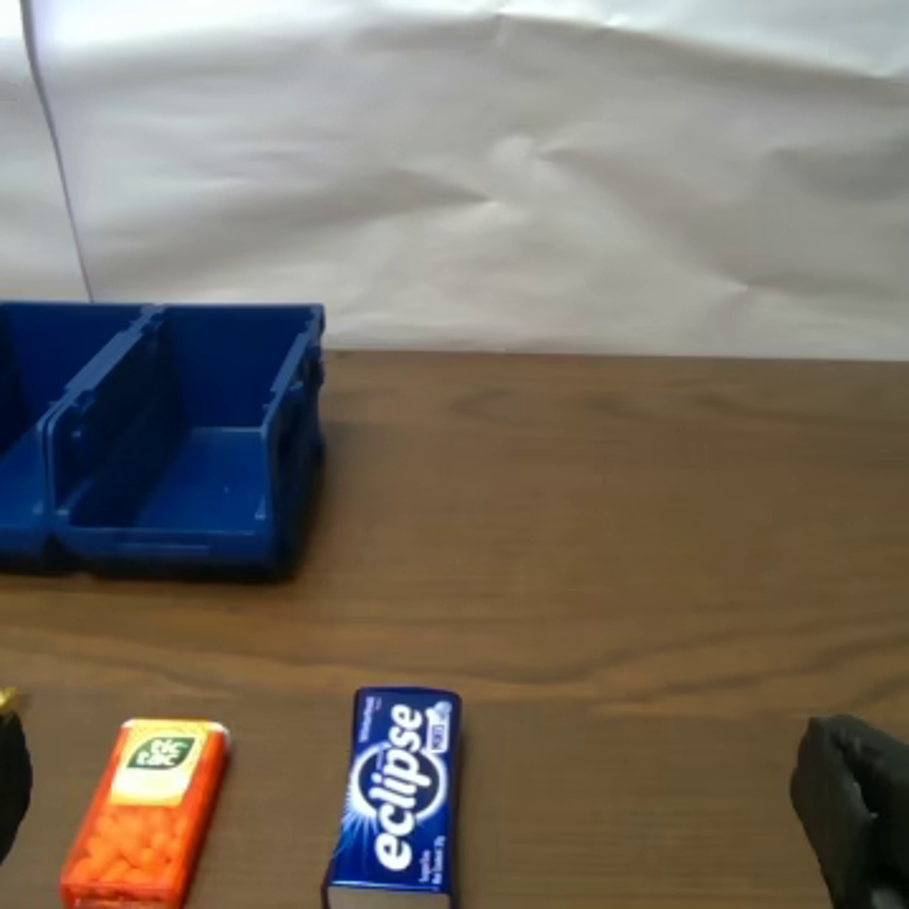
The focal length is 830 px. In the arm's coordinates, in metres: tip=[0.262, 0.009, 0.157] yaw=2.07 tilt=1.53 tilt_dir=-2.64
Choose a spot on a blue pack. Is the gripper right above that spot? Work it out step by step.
Blue pack: at (392, 796)
Spot straight below the gripper: below the picture
Error right in the picture ≈ -0.012 m
Error up in the picture ≈ 0.093 m
Picture right, in the arm's axes = (cos(yaw), sin(yaw)) = (cos(2.07), sin(2.07)) = (-0.479, 0.878)
Picture up, in the arm's axes = (-sin(yaw), cos(yaw)) = (-0.878, -0.479)
Move = error right · picture right + error up · picture up = -0.012 · (-0.479, 0.878) + 0.093 · (-0.878, -0.479) = (-0.076, -0.055) m
Target = tip + move = (0.262, 0.009) + (-0.076, -0.055) = (0.186, -0.046) m
Distance to move = √((-0.076)² + (-0.055)²) = 0.094 m
Lined up (within 0.02 m)? 0.094 ≥ 0.02, so no
